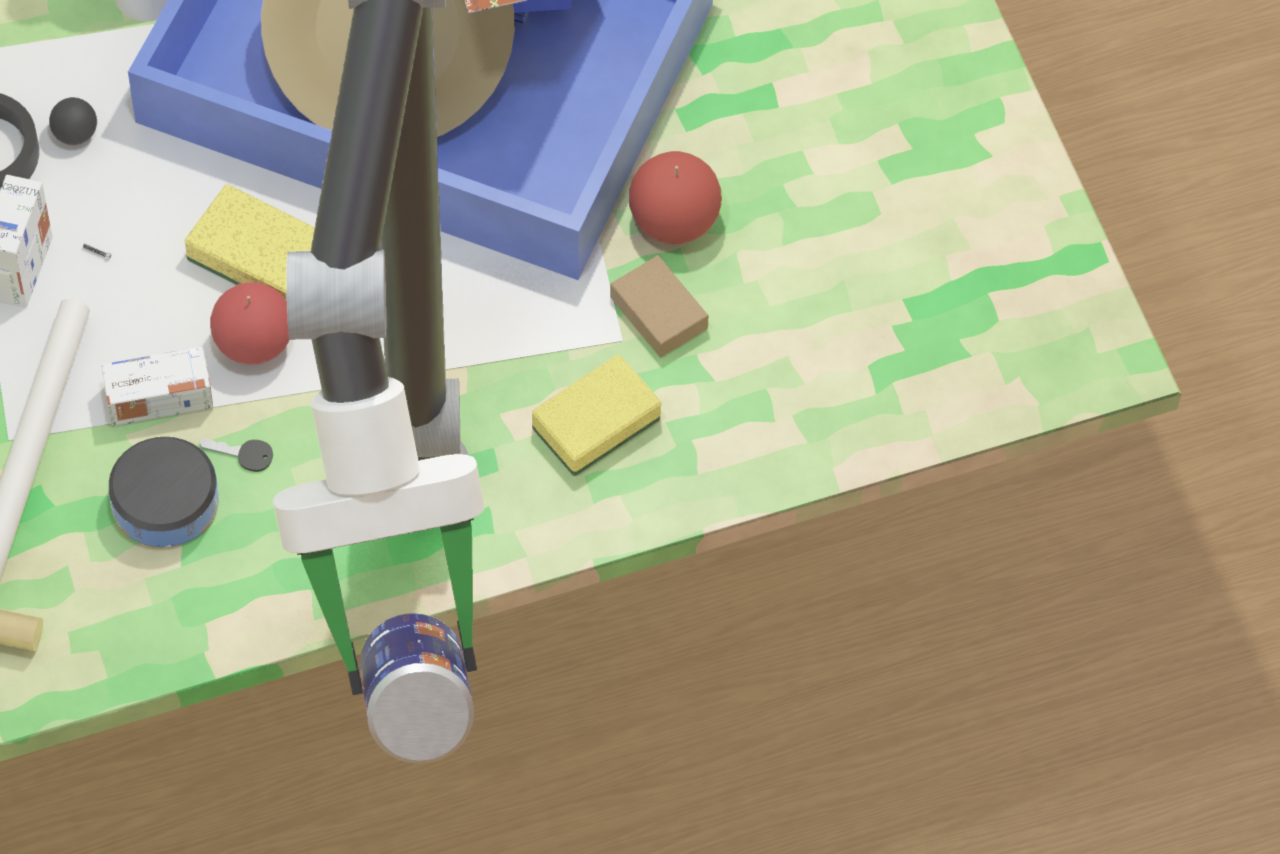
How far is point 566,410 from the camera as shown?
3323mm

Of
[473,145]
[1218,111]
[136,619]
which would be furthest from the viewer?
[1218,111]

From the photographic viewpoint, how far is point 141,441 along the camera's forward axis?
3.297m

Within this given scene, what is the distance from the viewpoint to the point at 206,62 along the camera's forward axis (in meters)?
3.511

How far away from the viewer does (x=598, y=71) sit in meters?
3.514

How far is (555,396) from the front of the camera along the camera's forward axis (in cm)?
332.9

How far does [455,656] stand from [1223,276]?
1529 millimetres

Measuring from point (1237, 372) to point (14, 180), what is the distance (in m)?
1.381

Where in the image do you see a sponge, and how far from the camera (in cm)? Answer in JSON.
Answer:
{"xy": [596, 415], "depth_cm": 332.1}

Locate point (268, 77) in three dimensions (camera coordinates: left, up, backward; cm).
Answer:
(31.2, 29.3, -350.5)

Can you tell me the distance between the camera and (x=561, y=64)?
3.517m

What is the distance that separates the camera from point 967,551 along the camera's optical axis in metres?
4.068

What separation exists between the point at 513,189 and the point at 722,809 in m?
0.753

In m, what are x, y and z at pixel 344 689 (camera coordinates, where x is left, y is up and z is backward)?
(0.282, -0.250, -3.982)

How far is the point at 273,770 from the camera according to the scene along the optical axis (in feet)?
12.920

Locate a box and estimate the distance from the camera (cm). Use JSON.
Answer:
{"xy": [157, 386], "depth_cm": 331.6}

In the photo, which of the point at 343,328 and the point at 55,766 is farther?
the point at 55,766

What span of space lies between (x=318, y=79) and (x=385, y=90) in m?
0.674

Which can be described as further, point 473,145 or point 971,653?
point 971,653
